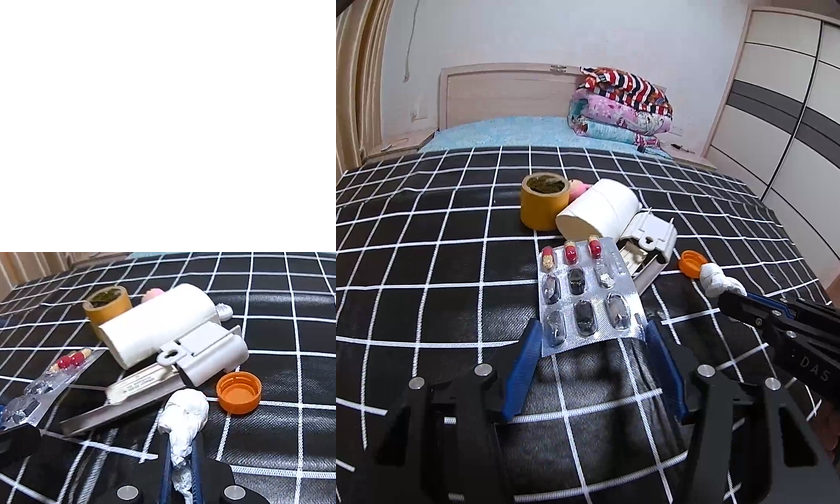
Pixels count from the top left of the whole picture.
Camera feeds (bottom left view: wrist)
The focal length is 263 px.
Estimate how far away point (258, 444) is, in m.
0.153
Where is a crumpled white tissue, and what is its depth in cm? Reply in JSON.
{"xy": [184, 419], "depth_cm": 12.9}
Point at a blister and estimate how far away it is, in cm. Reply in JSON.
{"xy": [45, 388], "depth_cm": 16.6}
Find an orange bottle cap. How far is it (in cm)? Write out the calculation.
Position in the image: (239, 393)
Edges: (216, 393), (261, 393)
Span in the image = 261 - 216 = 45 px
Actual span: about 3.0 cm
Depth = focal length * actual span / span in the image = 263 * 3.0 / 45 = 17.5 cm
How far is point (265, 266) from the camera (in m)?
0.311
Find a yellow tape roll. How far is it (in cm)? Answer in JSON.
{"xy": [107, 304], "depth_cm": 24.9}
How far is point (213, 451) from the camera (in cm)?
15.6
